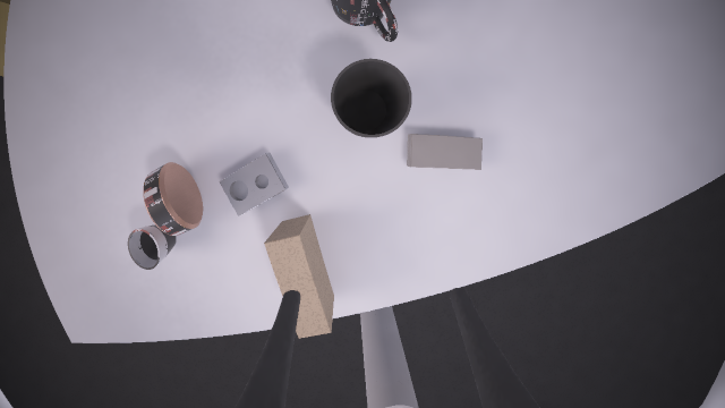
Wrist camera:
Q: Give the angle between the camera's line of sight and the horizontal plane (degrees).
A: 79
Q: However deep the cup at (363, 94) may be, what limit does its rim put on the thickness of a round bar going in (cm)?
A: 7
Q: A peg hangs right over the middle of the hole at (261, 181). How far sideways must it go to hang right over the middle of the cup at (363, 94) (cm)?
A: 15
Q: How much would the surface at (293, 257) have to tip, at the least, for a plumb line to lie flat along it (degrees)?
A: 90
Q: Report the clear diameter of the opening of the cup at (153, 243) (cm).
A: 5
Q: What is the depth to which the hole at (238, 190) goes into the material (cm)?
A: 1
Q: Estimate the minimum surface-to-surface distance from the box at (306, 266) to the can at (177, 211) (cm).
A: 10
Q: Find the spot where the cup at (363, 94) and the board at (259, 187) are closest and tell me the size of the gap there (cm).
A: 10
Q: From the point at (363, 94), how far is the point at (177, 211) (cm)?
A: 25
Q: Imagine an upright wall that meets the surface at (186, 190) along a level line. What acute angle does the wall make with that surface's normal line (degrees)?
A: 90
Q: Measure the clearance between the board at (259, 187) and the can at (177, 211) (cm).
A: 4
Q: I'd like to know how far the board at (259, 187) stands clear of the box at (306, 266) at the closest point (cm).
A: 3
